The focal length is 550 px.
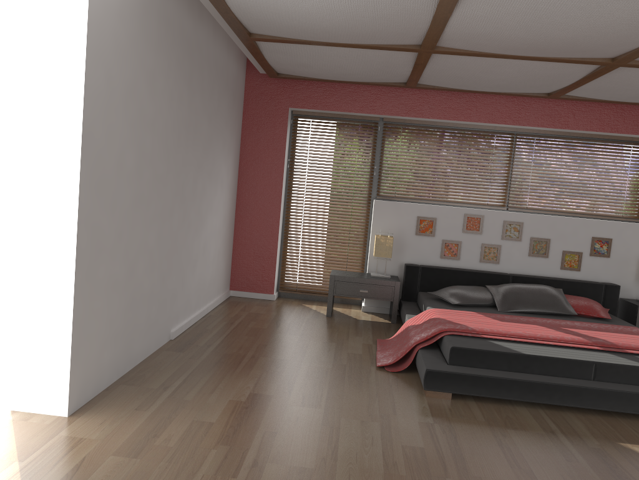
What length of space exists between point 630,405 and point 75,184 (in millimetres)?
3429

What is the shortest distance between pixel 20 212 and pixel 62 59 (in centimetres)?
77

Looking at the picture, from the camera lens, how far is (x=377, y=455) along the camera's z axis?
2666mm

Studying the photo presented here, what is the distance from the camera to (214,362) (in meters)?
3.84

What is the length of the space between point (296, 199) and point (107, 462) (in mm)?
4123

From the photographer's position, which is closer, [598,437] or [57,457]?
[57,457]

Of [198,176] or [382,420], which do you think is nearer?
[382,420]

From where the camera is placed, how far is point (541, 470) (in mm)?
2668

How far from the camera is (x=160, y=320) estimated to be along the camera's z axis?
4.00m

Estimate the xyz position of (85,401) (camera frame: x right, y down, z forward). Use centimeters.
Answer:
(-125, 87, 297)

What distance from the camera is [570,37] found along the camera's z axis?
135 inches

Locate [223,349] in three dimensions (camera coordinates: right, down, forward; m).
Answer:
(-0.72, 0.82, 4.16)

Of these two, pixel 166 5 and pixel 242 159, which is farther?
pixel 242 159

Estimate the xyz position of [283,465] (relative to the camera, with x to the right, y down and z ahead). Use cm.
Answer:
(-16, 101, 249)

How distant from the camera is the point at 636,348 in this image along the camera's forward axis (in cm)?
387

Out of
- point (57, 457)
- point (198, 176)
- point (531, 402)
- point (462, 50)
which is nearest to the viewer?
point (57, 457)

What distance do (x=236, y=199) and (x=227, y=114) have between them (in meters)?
1.05

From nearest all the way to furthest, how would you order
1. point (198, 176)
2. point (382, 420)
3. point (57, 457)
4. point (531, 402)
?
1. point (57, 457)
2. point (382, 420)
3. point (531, 402)
4. point (198, 176)

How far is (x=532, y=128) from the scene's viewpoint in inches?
231

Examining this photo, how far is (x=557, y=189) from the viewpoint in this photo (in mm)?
5990

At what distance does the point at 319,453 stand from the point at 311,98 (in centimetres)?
415

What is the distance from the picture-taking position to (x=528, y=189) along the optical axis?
6058mm

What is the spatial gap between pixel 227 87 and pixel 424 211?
92.7 inches
